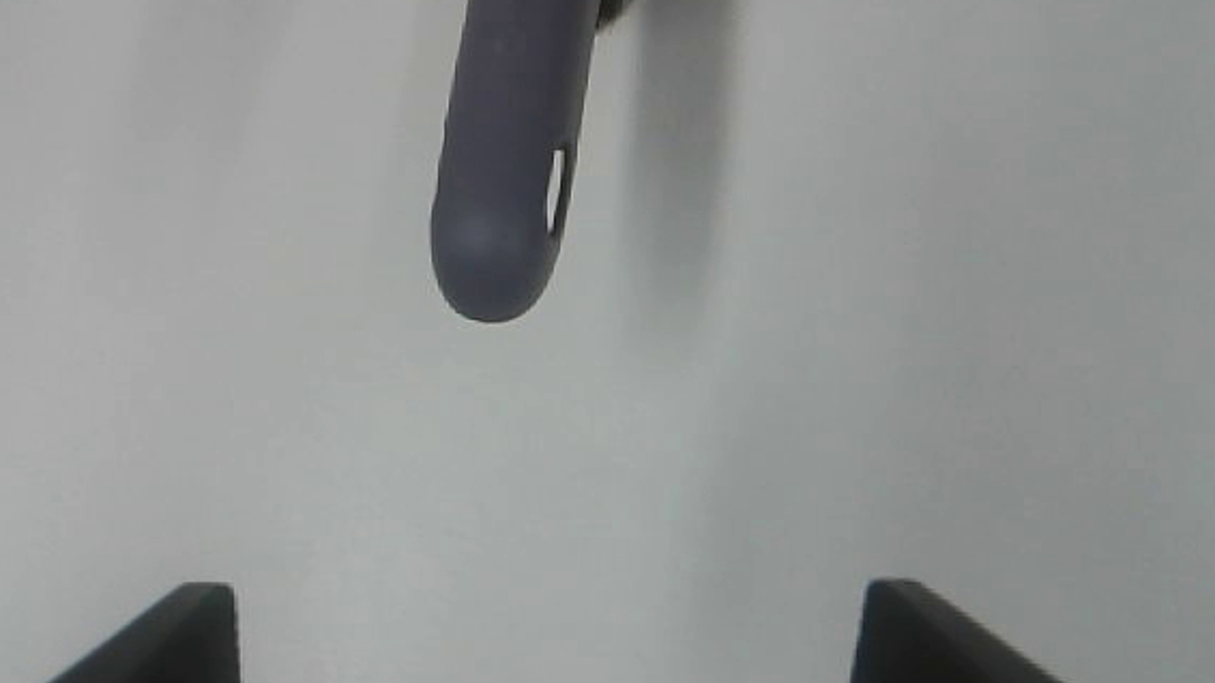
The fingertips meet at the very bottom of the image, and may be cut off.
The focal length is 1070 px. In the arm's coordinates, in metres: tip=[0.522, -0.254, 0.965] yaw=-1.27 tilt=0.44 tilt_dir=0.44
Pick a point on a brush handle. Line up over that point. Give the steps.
Brush handle: pixel (516, 104)
Going straight down, the gripper lands at: (574, 528)
Gap right in the picture ≈ -0.011 m
Gap up in the picture ≈ 0.098 m
Picture right, in the arm's axes = (cos(yaw), sin(yaw)) = (cos(-1.27), sin(-1.27)) = (0.296, -0.955)
Picture up, in the arm's axes = (-sin(yaw), cos(yaw)) = (0.955, 0.296)
Move = gap right * picture right + gap up * picture up = -0.011 * (0.296, -0.955) + 0.098 * (0.955, 0.296) = (0.090, 0.040) m
Goal = tip + move = (0.522, -0.254) + (0.090, 0.040) = (0.612, -0.214) m
Length of the move = sqrt(0.090^2 + 0.040^2) = 0.098 m
Lined up to begin with (within 0.02 m)? 0.098 >= 0.02, so no
